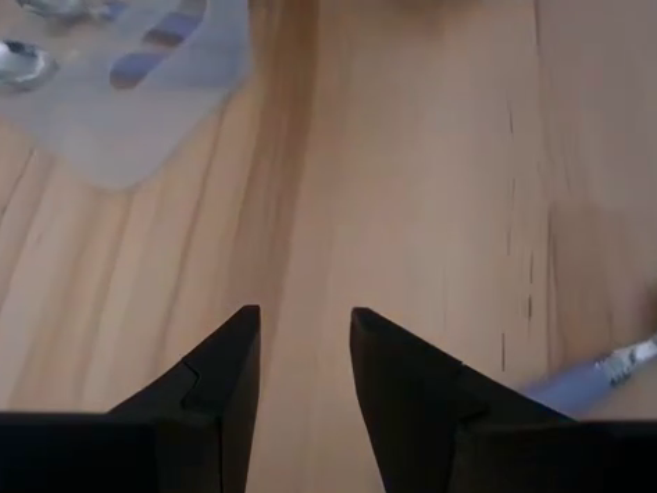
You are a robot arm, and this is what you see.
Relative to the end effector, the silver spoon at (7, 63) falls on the left.
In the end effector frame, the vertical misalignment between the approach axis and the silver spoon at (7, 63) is 7 cm up.
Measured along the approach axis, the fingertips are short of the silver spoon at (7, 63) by 20 cm.
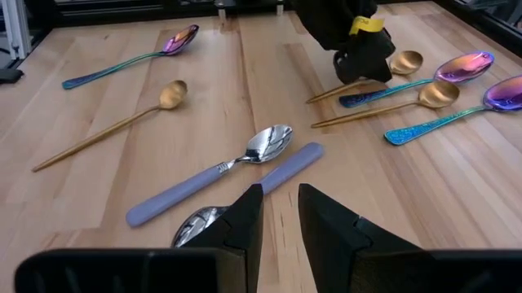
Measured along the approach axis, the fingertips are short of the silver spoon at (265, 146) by 14 cm.
